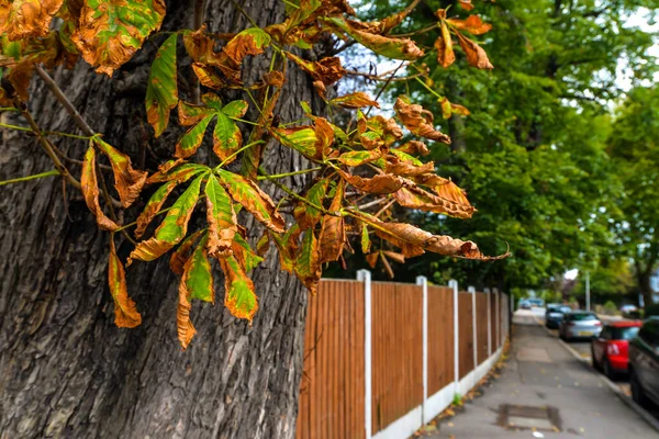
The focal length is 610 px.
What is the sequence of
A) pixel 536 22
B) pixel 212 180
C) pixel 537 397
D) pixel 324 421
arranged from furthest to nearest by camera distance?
1. pixel 536 22
2. pixel 537 397
3. pixel 324 421
4. pixel 212 180

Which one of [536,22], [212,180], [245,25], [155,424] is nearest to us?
[212,180]

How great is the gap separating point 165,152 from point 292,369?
2.88 ft

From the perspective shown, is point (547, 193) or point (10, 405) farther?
point (547, 193)

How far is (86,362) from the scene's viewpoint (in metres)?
1.89

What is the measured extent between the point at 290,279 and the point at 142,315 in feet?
1.71

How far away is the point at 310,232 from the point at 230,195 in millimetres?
264

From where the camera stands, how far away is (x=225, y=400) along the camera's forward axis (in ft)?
6.37

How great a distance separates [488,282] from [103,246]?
54.9 ft

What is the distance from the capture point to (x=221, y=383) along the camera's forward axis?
76.2 inches

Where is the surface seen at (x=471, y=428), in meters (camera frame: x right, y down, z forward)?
(1.98, 2.91, 8.50)

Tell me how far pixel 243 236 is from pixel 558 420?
9457 millimetres

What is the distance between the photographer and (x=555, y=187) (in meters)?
14.9

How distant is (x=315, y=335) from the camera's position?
4.82m

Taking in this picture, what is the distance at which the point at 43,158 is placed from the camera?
208 centimetres

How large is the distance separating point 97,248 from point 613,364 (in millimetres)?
15044

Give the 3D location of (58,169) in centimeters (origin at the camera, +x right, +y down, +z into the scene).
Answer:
(-69, -13, 156)

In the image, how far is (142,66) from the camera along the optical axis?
2053mm

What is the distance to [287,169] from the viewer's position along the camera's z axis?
7.23 ft

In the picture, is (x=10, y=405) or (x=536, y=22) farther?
(x=536, y=22)

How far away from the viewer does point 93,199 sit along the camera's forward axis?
50.0 inches

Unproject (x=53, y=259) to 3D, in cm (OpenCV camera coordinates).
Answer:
(-88, 13, 195)

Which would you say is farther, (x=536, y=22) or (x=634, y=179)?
(x=634, y=179)
